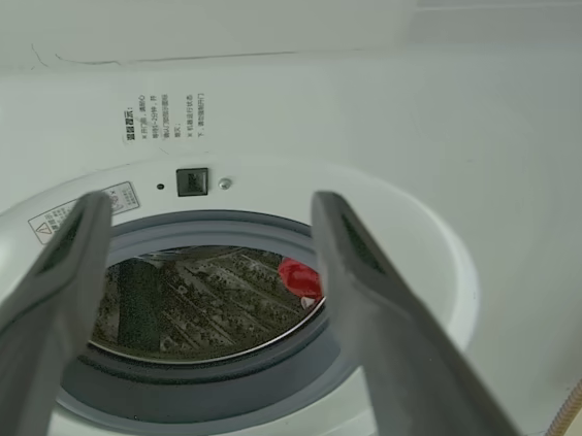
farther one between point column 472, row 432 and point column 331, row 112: Point column 331, row 112
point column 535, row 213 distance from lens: 40.9cm
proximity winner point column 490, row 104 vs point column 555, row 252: Point column 490, row 104
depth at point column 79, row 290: 8.6cm
